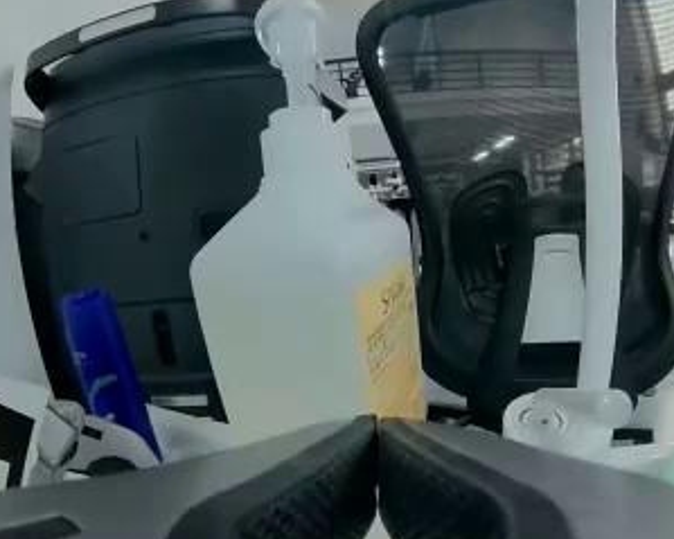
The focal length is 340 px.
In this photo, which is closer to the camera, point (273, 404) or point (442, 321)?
point (273, 404)

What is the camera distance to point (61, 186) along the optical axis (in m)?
0.479

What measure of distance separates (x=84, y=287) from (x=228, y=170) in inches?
12.15

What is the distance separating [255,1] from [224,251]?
44.5 centimetres

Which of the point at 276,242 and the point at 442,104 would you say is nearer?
the point at 276,242

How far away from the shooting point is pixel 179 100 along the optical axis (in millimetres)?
444

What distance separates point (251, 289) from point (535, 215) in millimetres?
411

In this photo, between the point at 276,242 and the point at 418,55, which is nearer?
the point at 276,242

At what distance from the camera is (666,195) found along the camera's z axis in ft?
1.198

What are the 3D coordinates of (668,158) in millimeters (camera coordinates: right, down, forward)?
(474, -155, 343)

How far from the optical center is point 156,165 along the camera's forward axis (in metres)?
0.458

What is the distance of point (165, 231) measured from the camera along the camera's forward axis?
470 mm

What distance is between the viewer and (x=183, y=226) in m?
0.469

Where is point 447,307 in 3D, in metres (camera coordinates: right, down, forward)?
(0.197, 0.071, 0.590)

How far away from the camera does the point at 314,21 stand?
0.122 meters

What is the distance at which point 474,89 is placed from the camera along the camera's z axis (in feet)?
1.389

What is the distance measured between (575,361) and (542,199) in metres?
0.236
